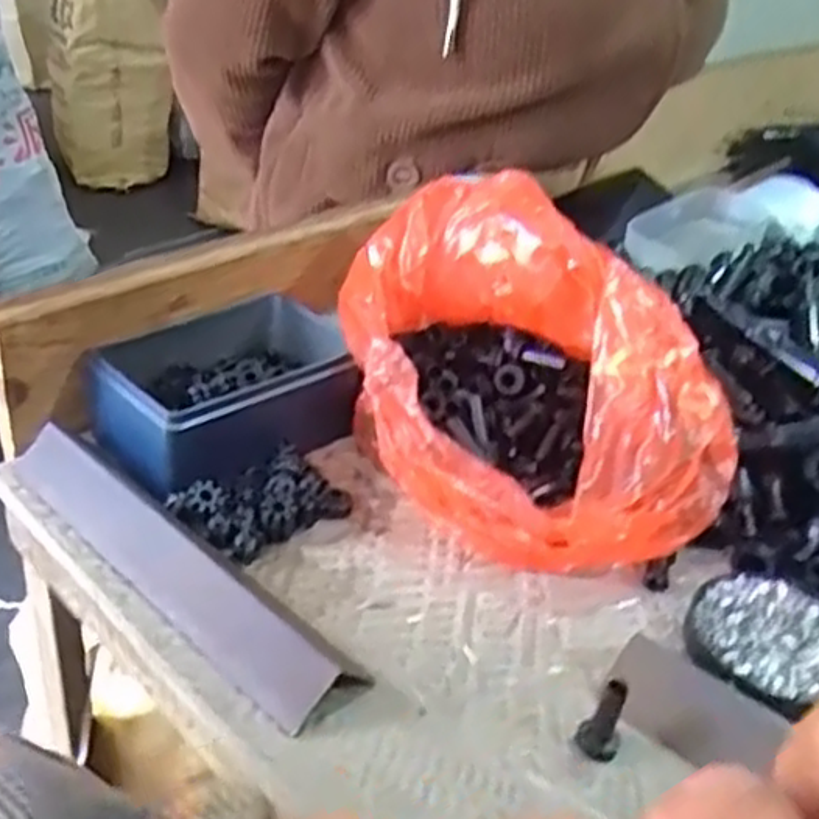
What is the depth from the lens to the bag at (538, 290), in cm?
56.0
